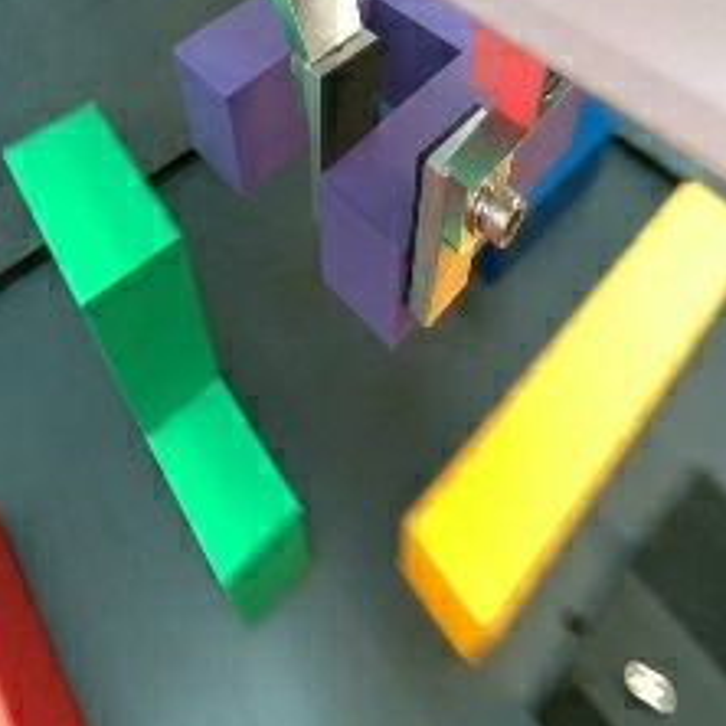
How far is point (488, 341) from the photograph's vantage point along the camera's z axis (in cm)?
25.4

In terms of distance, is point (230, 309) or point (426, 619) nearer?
point (426, 619)

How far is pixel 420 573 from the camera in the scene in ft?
0.615

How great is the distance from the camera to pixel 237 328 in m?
0.253

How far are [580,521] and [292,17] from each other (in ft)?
0.597

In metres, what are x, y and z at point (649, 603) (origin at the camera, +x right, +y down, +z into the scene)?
(0.108, 0.068, 0.196)

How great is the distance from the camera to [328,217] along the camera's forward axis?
0.485 ft

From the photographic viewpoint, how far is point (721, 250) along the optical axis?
0.232 meters

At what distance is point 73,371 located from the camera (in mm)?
240

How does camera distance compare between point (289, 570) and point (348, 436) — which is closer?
point (289, 570)

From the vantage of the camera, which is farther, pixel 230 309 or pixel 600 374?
pixel 230 309

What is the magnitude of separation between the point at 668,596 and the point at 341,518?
12.6 centimetres

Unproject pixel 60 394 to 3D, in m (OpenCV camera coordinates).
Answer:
(-0.141, 0.011, 0.234)

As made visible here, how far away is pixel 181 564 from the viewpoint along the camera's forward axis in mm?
204

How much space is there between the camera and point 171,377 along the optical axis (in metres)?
0.170

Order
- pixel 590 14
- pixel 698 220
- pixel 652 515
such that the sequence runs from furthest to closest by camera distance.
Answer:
pixel 698 220
pixel 652 515
pixel 590 14

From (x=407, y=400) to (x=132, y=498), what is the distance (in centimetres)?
12.4

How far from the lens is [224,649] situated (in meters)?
0.191

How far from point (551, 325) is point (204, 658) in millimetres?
194

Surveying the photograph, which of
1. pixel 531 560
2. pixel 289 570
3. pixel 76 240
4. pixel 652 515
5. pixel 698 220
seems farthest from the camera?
pixel 698 220

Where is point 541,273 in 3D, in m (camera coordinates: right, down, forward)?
(0.095, -0.036, 0.274)

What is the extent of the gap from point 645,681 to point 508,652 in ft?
0.149

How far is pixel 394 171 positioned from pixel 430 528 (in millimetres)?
89
